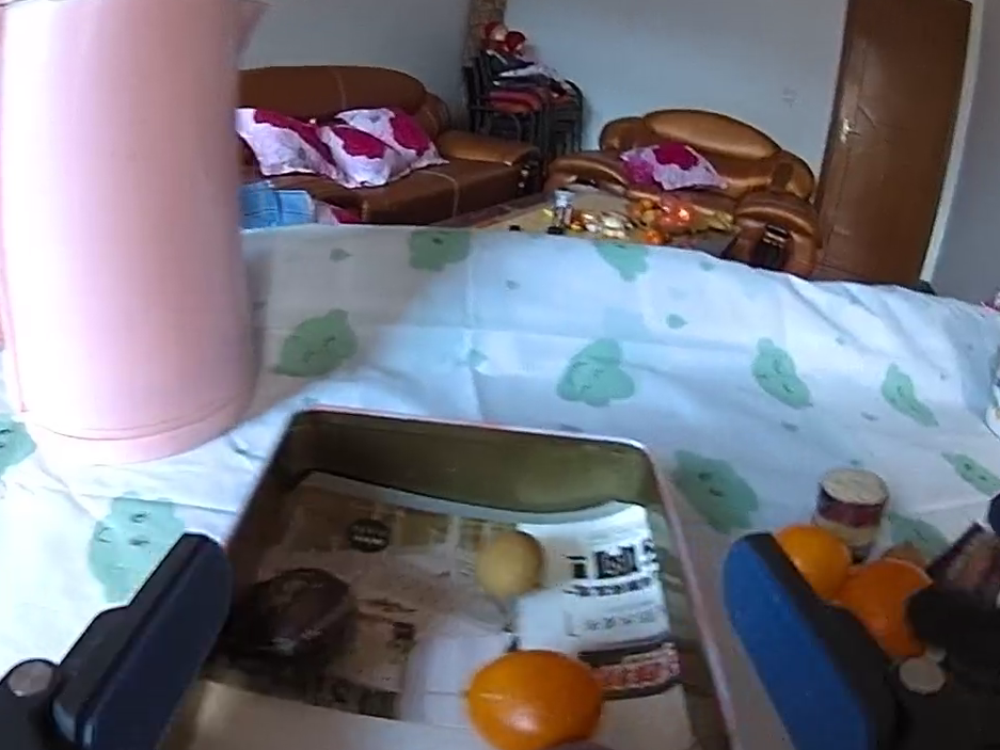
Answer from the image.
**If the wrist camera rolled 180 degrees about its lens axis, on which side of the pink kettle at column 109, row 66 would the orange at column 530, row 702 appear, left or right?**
Left

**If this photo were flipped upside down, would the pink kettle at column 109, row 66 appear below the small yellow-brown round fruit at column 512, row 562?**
Yes

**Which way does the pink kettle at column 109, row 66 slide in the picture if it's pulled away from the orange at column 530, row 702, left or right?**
Left

